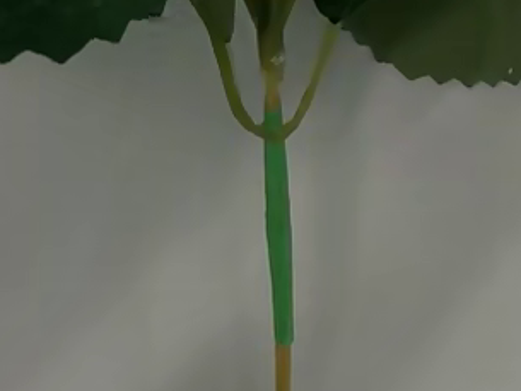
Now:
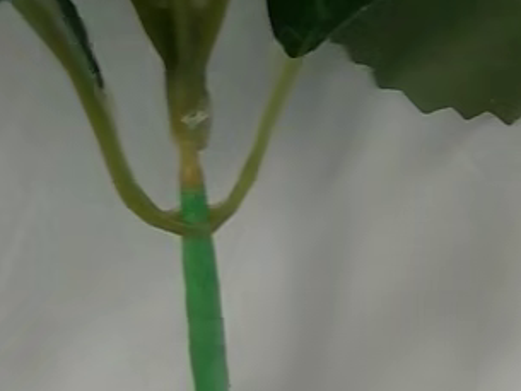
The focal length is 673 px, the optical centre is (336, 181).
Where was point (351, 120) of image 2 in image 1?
[358, 85]
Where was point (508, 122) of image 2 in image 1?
[469, 85]
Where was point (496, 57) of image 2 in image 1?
[459, 38]
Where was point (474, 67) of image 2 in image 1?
[443, 46]
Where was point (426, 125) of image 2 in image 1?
[411, 89]
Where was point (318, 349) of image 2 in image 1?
[338, 261]
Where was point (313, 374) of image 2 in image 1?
[334, 282]
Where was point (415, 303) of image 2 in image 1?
[408, 224]
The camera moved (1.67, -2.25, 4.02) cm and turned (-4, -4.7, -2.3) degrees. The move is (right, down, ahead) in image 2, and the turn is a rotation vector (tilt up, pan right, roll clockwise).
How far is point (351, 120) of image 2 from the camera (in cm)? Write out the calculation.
Same point in image 1: (358, 85)
Lens distortion: small
With the camera's turn undone = (358, 85) rotated by (4, 4.7, 2.3) degrees = (419, 38)
Disparity in y = 38 - 120 = -82 px
Pixels from centre = 38 - 181 = -143 px
Depth = (focal length * move down - pixels from centre * move ahead) / disparity = (673 * (-2.25) - (-143) * 4.02) / (-82) = (-1514.25 - (-574.86)) / (-82) = -939.39 / (-82) = 11.5 cm
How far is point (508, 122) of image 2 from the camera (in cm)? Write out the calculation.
Same point in image 1: (469, 85)
Lens distortion: small
With the camera's turn undone = (469, 85) rotated by (4, 4.7, 2.3) degrees = (534, 41)
Disparity in y = 41 - 122 = -81 px
Pixels from centre = 41 - 181 = -140 px
Depth = (focal length * move down - pixels from centre * move ahead) / disparity = (673 * (-2.25) - (-140) * 4.02) / (-81) = (-1514.25 - (-562.8)) / (-81) = -951.45 / (-81) = 11.7 cm
